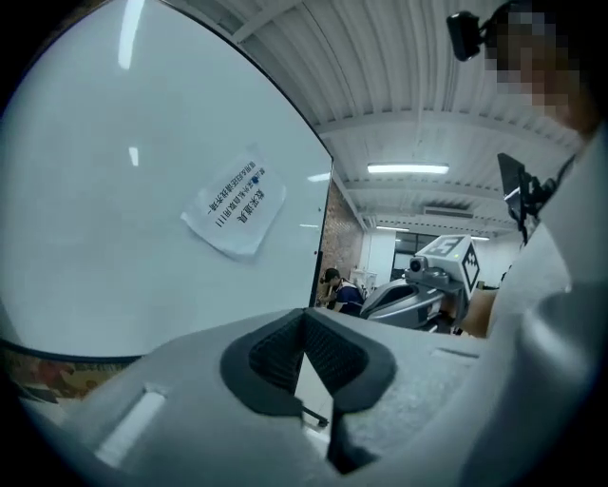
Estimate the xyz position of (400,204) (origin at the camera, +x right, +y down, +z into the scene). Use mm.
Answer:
(2607, -1029, 3441)

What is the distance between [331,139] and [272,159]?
2043 millimetres

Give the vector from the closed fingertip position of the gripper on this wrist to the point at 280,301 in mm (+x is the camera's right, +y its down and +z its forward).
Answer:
(-98, 167, 395)

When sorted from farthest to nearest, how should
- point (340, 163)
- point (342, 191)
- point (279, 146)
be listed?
point (342, 191) → point (340, 163) → point (279, 146)

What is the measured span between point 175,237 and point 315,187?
565 millimetres

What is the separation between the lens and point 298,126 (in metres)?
0.49

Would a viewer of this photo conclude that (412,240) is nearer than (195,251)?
No

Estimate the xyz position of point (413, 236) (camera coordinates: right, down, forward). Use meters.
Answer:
(3.467, -0.198, 3.942)

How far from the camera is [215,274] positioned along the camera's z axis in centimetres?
30.1

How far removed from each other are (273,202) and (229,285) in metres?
0.27

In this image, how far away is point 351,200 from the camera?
369.7 cm

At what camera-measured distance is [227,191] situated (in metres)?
0.31

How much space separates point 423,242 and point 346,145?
400.9 centimetres

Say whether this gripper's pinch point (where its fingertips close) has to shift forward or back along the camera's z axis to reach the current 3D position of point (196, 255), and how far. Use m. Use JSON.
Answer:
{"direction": "forward", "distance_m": 0.152}

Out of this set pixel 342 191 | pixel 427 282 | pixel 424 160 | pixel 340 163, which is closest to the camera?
pixel 427 282

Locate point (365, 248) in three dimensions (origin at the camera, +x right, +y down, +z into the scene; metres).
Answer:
(1.909, 0.196, 4.346)

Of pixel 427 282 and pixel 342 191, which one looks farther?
pixel 342 191

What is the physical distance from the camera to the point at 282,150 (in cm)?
43.9

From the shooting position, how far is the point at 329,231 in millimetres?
2414

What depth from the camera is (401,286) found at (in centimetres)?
17.7

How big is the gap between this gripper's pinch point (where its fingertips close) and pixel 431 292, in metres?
0.15

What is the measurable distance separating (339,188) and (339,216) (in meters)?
0.55

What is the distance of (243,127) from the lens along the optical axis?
31.1 cm

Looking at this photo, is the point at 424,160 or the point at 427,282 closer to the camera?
the point at 427,282

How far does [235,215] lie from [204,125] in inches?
9.05

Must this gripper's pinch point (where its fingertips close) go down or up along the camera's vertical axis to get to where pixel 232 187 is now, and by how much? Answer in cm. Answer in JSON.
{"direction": "up", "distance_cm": 18.9}

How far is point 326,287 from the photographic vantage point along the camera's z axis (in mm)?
2361
